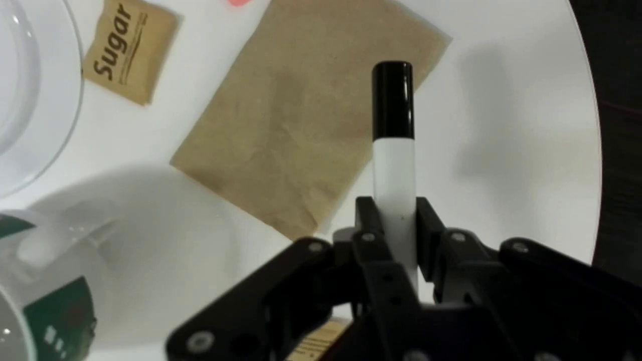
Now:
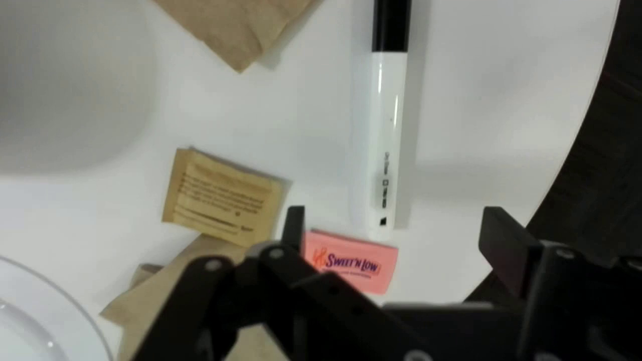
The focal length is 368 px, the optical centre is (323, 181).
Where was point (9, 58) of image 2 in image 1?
[130, 260]
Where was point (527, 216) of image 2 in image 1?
hidden
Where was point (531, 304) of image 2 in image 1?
on the gripper
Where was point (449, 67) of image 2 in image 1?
[464, 210]
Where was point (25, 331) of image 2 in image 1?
out of view
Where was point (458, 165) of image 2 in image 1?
hidden
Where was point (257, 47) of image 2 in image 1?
[310, 224]
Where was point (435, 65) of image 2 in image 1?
[453, 210]
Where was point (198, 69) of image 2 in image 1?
[267, 245]
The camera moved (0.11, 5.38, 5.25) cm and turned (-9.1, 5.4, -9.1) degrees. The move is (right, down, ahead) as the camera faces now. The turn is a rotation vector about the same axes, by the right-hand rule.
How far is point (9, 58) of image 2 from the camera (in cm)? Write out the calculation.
In image 1: (130, 260)
Lens distortion: small
Without the rotation = (130, 260) rotated by (9.1, -5.4, 9.1) degrees = (81, 168)
Parallax in y = 168 - 58 = 110 px
Pixels from centre = 168 - 181 = -13 px
Depth = (focal length × move down - pixels from centre × move ahead) / parallax = (368 × 5.38 - (-13) × 5.25) / 110 = (1979.84 - (-68.25)) / 110 = 2048.09 / 110 = 18.6 cm
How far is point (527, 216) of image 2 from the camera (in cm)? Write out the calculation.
In image 1: hidden, so can't triangulate
Depth ≈ 22.9 cm
